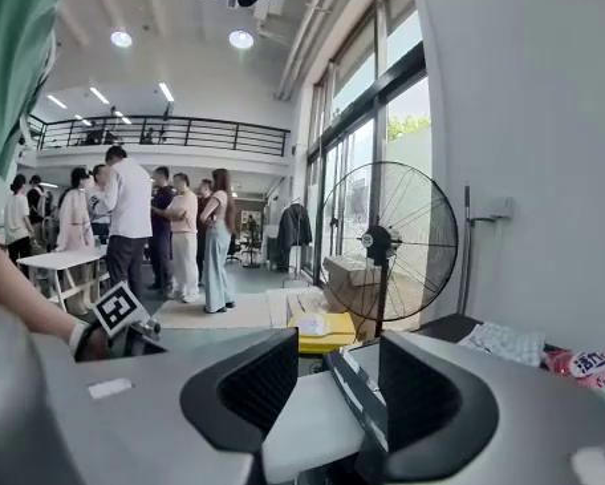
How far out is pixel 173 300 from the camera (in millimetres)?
2524

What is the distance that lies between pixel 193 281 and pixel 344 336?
7.441 feet

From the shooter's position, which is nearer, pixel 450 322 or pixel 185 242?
pixel 450 322

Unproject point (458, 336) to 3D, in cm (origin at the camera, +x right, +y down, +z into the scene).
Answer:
(38.4, 24.9, 39.3)

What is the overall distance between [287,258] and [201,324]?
2336mm

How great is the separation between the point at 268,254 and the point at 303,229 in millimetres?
1591

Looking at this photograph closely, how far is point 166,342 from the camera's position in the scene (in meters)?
1.64

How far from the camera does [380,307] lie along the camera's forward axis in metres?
0.98

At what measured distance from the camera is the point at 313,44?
9.133 ft

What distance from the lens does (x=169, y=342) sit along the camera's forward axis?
1.64m

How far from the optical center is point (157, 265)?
264.4cm

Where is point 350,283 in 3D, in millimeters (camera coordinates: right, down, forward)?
(321, 281, 1320)

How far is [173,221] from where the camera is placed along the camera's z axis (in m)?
2.37

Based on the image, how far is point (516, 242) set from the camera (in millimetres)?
485

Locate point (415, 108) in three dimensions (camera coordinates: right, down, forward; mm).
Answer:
(905, -1122, 1297)

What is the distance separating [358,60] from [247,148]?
3138mm

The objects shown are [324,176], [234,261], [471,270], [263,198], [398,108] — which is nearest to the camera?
[471,270]

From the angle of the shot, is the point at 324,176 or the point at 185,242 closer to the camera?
the point at 185,242

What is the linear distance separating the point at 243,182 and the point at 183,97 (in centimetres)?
263.3

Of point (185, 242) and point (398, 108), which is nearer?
point (398, 108)

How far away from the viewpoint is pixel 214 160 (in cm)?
435.5

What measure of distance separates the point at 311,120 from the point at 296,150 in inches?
29.81

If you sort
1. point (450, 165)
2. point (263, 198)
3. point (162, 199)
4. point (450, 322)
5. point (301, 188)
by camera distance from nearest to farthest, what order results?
point (450, 322) < point (450, 165) < point (162, 199) < point (301, 188) < point (263, 198)
